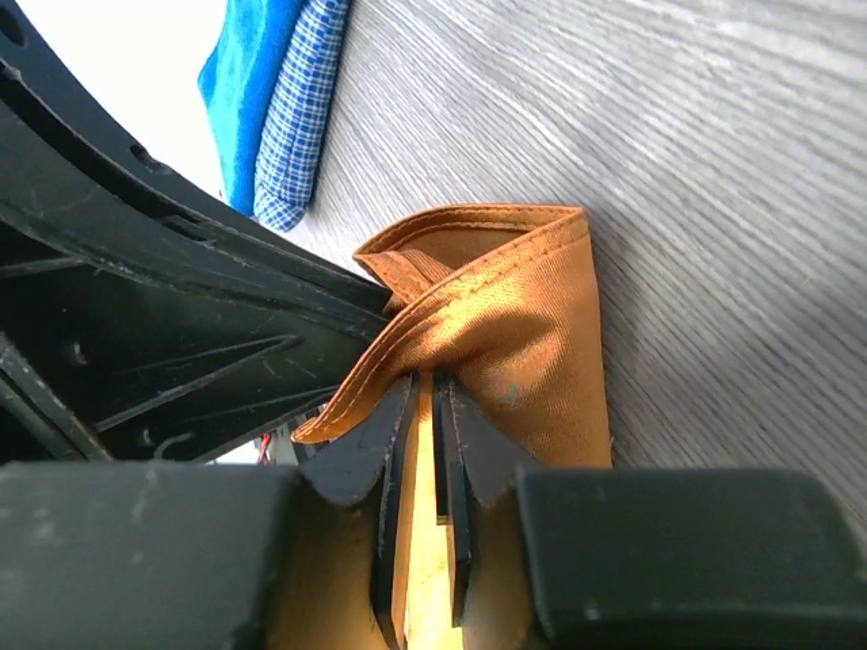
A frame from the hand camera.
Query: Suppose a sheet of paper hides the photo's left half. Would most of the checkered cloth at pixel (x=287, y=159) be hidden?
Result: Yes
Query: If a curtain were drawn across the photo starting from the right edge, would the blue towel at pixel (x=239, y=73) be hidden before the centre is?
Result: No
